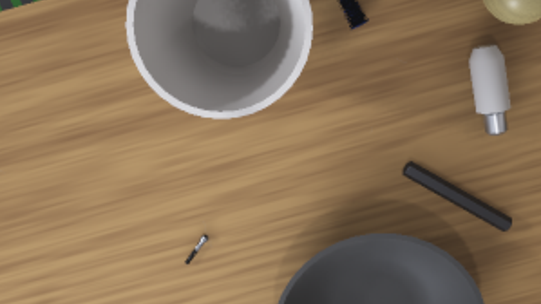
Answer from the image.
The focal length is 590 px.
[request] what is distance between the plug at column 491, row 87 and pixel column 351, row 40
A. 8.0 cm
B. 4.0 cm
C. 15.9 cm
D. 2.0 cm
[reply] A
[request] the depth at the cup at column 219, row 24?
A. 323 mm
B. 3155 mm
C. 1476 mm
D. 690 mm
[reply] A
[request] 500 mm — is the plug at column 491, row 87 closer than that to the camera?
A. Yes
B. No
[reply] A
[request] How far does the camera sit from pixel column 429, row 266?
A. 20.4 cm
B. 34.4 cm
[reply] B
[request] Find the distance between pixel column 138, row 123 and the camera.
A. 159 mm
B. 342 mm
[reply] B
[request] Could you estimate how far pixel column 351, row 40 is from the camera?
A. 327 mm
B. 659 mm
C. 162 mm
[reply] A
